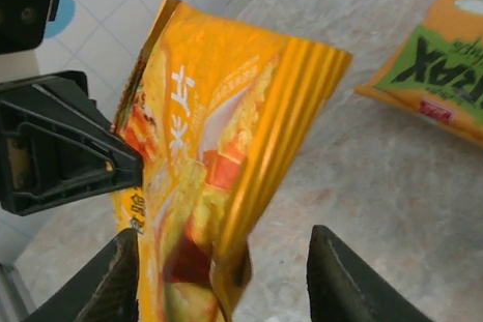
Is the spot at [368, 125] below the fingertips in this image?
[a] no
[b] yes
[a] no
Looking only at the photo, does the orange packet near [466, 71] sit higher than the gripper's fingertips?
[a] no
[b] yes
[b] yes
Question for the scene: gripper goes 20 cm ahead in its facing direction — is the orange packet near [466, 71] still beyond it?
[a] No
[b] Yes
[b] Yes
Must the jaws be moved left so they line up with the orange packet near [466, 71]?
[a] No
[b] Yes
[a] No
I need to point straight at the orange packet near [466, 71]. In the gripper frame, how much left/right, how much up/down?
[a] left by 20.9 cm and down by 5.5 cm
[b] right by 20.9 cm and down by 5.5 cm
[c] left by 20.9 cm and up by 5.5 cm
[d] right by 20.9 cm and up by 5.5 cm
[b] right by 20.9 cm and down by 5.5 cm
